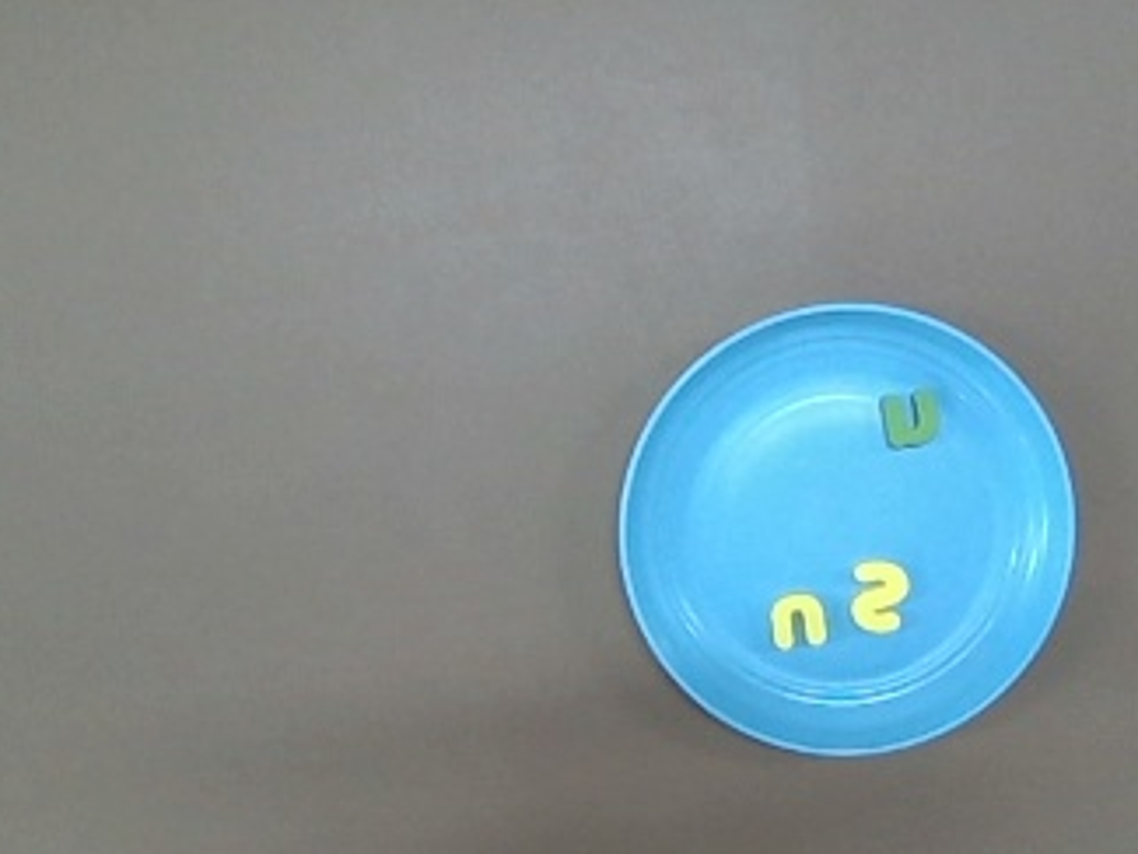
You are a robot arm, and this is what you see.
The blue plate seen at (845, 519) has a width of 196 mm.
